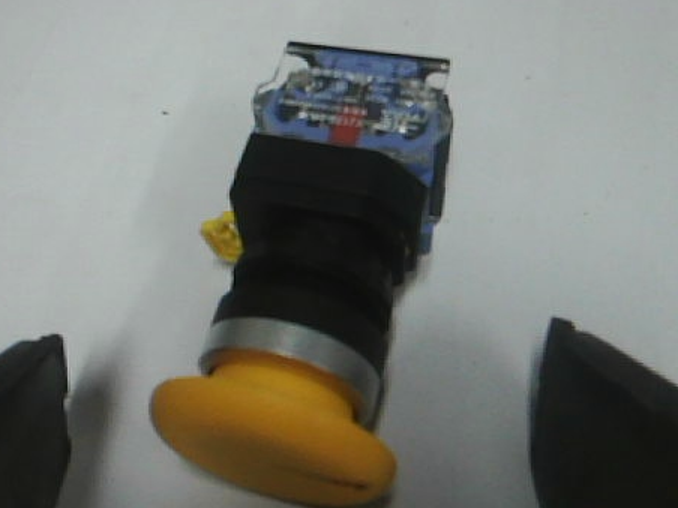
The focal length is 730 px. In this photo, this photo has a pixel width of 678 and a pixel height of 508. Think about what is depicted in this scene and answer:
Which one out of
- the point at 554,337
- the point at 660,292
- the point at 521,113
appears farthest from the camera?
the point at 521,113

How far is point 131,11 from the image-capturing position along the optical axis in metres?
0.188

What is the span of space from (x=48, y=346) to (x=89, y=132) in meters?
0.076

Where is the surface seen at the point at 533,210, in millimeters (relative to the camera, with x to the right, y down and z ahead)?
(39, -9, 152)

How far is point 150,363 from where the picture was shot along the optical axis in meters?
0.141

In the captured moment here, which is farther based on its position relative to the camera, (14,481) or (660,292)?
(660,292)

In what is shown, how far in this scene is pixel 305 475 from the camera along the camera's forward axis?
4.21 inches

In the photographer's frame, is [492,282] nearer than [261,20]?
Yes

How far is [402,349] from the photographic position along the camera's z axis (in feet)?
0.459

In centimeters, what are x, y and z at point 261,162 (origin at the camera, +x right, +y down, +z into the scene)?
(-1.3, -1.6, 12.4)

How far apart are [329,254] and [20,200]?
0.084 meters

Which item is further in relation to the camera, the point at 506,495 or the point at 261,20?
the point at 261,20

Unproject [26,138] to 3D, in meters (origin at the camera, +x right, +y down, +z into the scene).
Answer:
(-0.074, -0.027, 0.170)

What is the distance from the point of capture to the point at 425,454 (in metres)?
0.130

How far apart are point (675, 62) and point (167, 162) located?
11.6 cm

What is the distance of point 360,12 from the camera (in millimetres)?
182

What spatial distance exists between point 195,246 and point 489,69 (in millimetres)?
79

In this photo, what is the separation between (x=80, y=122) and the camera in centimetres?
17.2

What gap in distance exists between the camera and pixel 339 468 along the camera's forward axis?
10.0 centimetres

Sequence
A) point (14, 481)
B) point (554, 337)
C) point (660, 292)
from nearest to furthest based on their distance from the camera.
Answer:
point (14, 481), point (554, 337), point (660, 292)

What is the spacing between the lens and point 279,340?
0.106 m

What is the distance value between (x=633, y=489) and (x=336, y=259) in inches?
1.98

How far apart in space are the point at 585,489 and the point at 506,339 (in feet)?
0.124
